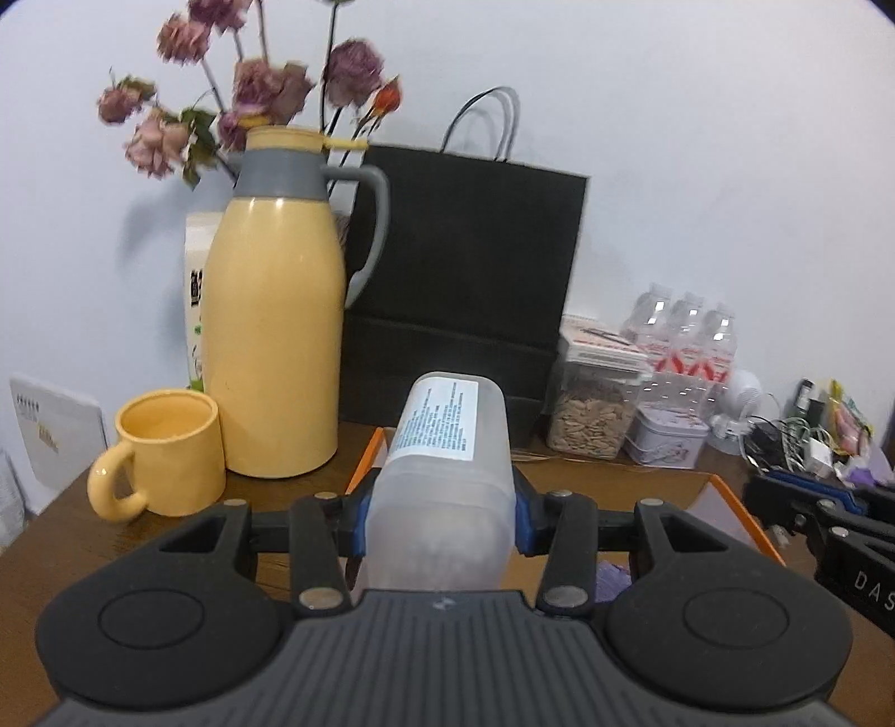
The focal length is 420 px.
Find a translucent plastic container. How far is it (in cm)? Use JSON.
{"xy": [442, 506], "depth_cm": 10.4}
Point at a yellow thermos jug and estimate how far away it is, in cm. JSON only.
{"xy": [274, 301], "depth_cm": 31.3}
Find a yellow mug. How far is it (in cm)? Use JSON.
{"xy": [169, 450], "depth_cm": 26.4}
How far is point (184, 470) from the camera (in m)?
0.278
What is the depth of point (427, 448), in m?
0.120
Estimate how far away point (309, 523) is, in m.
0.087
